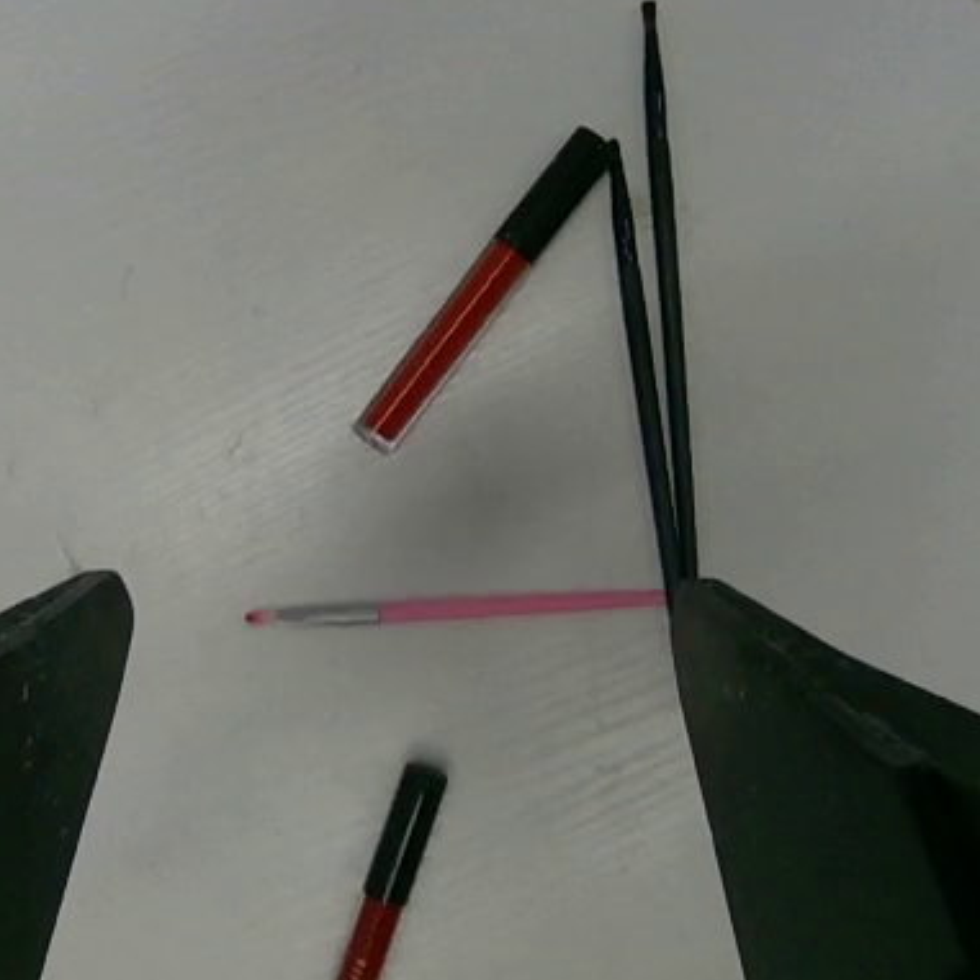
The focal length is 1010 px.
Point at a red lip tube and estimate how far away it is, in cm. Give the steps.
Pixel: (577, 168)
Edges: (368, 444), (598, 137)
Size in pixels = sqrt((598 - 368)^2 + (444 - 137)^2) = 384 px
Real size: about 10.3 cm
Depth = focal length * real size / size in pixels = 1010 * 10.3 / 384 = 27.1 cm
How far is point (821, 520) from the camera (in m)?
0.282
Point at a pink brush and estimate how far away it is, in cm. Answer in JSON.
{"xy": [569, 600], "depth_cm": 28.4}
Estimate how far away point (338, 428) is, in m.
0.285
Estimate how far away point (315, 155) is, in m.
0.281
